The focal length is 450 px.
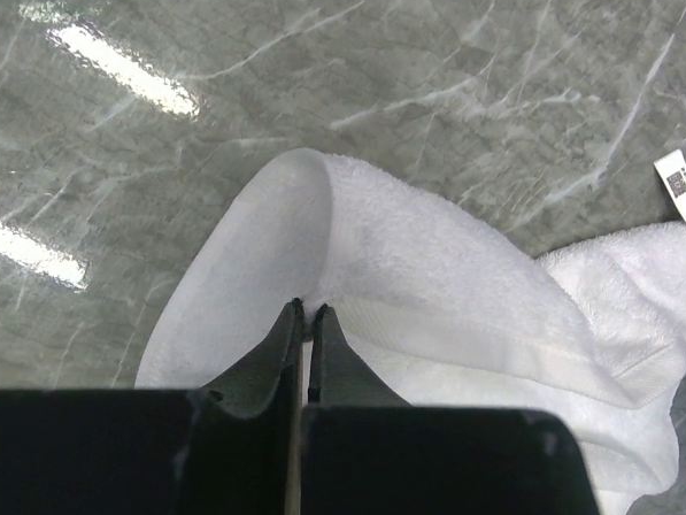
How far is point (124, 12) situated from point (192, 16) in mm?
25

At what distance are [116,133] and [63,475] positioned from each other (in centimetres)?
18.0

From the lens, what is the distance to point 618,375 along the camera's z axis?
0.318 m

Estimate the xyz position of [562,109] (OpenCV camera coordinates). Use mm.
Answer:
(126, -85, 260)

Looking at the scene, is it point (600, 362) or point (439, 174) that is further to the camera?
point (600, 362)

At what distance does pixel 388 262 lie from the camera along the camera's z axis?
187 mm

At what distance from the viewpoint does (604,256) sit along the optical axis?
0.940ft

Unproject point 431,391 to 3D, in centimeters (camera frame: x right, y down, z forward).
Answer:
(5.0, 7.5, 25.3)

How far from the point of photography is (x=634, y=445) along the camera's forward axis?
1.084 feet

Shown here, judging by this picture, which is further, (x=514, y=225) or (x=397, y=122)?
(x=514, y=225)

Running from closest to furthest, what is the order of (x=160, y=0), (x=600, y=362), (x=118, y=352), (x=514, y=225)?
1. (x=160, y=0)
2. (x=118, y=352)
3. (x=514, y=225)
4. (x=600, y=362)

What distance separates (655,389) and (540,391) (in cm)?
10.1

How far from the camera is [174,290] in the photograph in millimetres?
203

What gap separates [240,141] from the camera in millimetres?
199

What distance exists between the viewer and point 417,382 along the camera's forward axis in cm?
24.7

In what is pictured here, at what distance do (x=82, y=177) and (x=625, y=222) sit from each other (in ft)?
1.043

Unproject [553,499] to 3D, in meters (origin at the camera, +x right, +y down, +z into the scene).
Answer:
(0.014, 0.016, 0.030)

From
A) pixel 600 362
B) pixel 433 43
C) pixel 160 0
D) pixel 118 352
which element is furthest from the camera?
pixel 600 362

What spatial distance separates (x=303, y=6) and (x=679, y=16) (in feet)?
0.776

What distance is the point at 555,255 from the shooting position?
28.1 centimetres

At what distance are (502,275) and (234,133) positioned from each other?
14.4 centimetres

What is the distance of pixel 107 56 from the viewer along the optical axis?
0.173 meters
